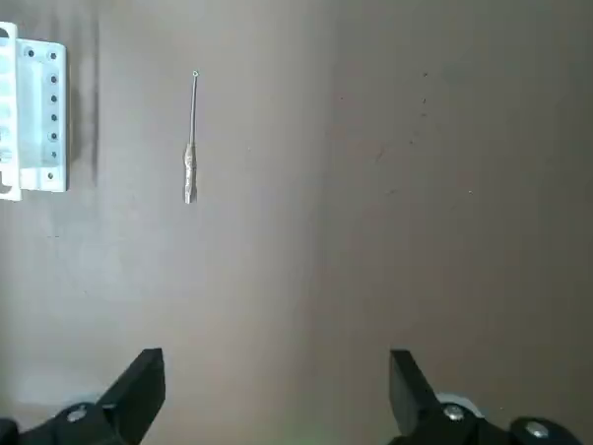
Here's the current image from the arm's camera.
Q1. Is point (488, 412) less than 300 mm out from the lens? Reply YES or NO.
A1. NO.

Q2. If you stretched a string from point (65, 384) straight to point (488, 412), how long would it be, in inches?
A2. Best guess: 28.4 in.

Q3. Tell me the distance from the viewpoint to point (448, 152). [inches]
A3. I'd say 21.7 in.

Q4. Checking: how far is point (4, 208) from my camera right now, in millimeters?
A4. 611 mm, roughly.

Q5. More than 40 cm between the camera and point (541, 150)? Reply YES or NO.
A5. YES.

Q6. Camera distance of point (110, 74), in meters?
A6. Around 0.562 m.

